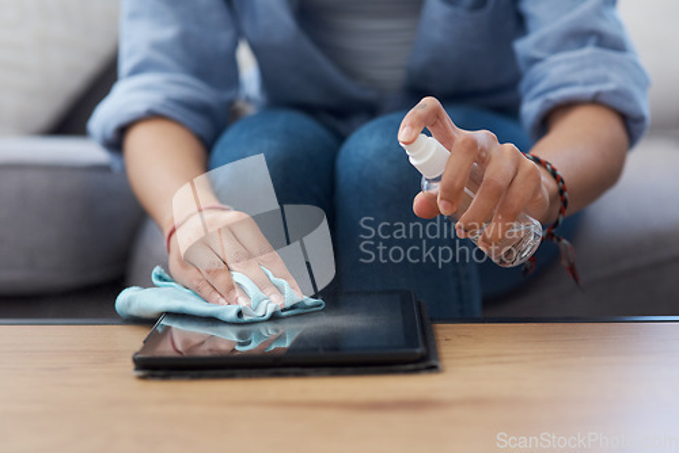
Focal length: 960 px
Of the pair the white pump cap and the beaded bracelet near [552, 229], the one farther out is the beaded bracelet.
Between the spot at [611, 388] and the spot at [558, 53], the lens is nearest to the spot at [611, 388].
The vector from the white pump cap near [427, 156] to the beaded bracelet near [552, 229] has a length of 22 cm.
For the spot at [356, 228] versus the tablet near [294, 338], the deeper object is the spot at [356, 228].
